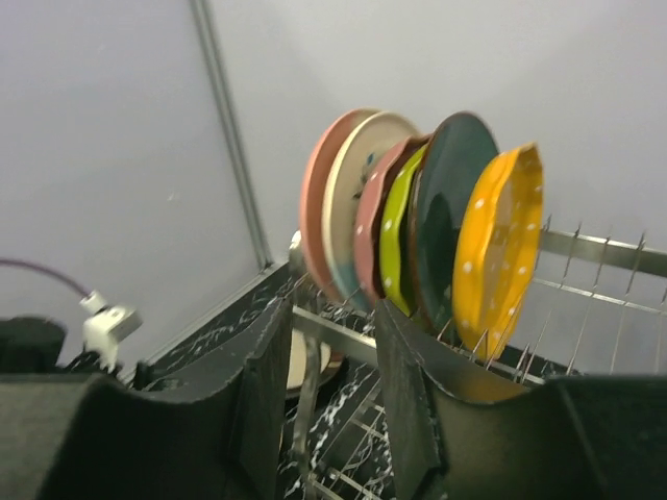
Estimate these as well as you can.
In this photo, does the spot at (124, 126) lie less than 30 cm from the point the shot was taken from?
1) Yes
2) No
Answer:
2)
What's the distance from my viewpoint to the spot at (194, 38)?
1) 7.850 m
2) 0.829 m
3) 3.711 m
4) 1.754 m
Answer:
2)
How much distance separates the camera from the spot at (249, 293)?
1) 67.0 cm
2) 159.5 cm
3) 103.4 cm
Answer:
3)
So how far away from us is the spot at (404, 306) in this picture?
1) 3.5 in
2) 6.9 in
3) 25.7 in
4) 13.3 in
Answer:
4)
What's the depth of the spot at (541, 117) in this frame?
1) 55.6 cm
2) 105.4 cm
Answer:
1)
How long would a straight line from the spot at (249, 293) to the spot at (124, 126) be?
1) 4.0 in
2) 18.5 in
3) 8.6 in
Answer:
2)
